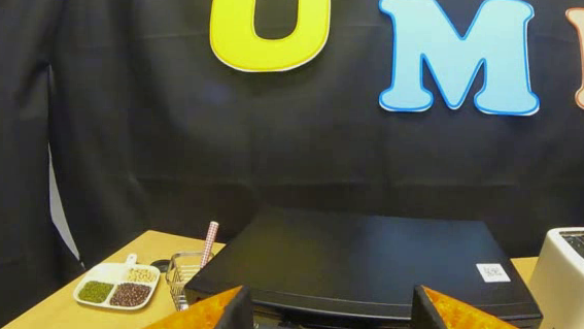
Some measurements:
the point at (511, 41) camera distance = 54cm
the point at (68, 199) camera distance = 81cm
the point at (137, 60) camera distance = 71cm
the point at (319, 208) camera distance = 69cm
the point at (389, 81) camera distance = 62cm
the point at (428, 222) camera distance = 40cm
